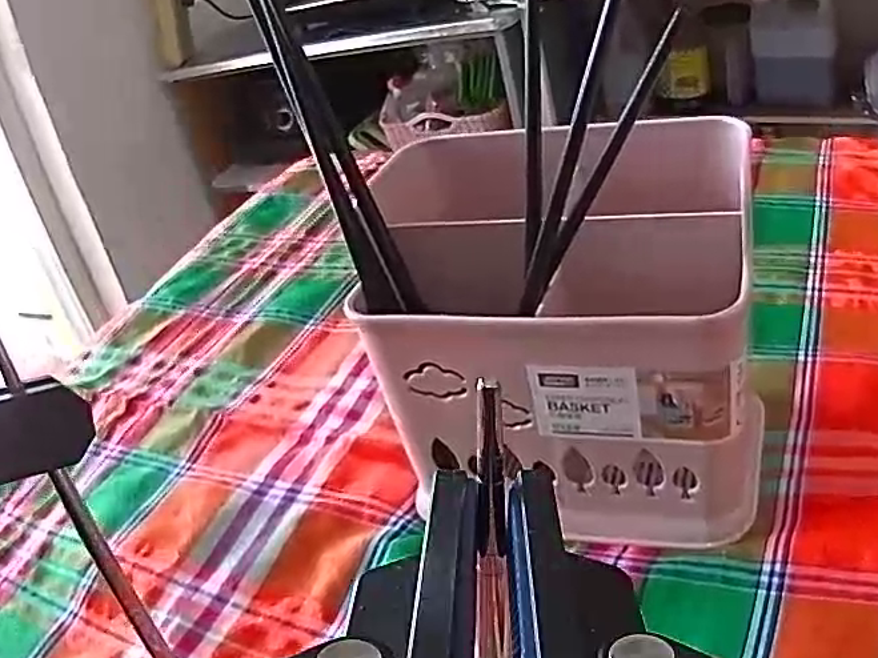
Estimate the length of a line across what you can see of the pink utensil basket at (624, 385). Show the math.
Actual size ≈ 13.7 cm
Edge pixels: (365, 346), (746, 330)
Size in pixels = √((746 − 365)² + (346 − 330)²) = 381 px
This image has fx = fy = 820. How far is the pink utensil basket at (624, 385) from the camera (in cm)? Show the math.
Distance = focal length × actual size ÷ size in pixels = 820 × 13.7 ÷ 381 = 29.5 cm
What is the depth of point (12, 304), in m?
2.176
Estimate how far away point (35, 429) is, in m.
0.161
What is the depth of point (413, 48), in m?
1.425
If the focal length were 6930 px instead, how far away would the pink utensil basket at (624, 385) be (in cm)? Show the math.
Distance = focal length × actual size ÷ size in pixels = 6930 × 13.7 ÷ 381 = 249.2 cm
